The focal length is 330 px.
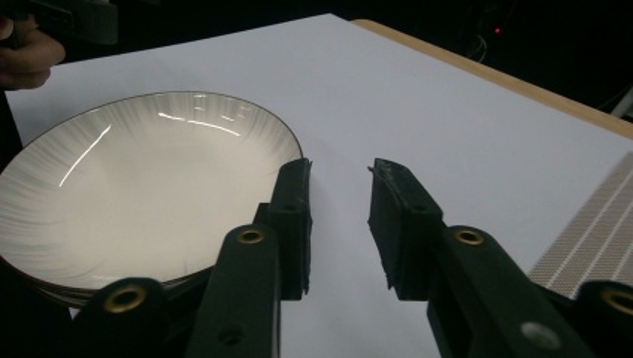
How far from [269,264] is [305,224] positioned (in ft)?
0.06

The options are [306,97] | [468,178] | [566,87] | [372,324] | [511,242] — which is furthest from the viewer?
[566,87]

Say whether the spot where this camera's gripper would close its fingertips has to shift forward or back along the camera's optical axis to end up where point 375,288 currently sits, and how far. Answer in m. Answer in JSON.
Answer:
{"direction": "forward", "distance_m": 0.090}

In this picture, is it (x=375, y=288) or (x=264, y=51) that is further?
(x=264, y=51)

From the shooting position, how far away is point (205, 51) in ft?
1.46

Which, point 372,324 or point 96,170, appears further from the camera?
point 96,170

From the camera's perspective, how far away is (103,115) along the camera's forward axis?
9.92 inches

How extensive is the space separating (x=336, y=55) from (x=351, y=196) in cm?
28.1

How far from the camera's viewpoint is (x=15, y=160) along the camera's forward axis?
20.3 centimetres

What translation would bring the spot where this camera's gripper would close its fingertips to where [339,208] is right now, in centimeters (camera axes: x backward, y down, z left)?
(-13.9, 1.6, -0.9)

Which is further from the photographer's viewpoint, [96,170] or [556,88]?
[556,88]

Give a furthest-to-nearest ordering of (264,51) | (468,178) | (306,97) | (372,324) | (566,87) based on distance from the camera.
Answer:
1. (566,87)
2. (264,51)
3. (306,97)
4. (468,178)
5. (372,324)

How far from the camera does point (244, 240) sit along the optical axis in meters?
0.07

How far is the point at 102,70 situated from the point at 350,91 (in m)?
0.30

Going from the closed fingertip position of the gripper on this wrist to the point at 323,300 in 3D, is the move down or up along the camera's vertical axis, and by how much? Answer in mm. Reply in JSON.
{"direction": "down", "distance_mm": 67}

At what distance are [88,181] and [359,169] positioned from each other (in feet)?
0.69

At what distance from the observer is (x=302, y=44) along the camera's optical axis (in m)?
0.49

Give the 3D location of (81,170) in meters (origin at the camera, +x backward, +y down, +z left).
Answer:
(-0.234, -0.006, 0.170)

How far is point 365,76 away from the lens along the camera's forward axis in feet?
1.38

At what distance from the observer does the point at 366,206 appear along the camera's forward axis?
25.3cm

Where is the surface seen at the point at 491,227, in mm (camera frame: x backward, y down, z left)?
(-244, 37, -133)

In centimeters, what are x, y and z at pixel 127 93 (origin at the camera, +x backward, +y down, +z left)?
(-35.2, -9.3, 20.6)

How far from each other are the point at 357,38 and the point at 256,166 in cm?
36.8

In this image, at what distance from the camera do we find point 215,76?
0.40 m

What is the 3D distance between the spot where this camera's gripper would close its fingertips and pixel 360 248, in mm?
121

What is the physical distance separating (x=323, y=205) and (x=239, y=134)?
9.1cm

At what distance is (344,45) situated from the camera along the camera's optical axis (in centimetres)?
49.7
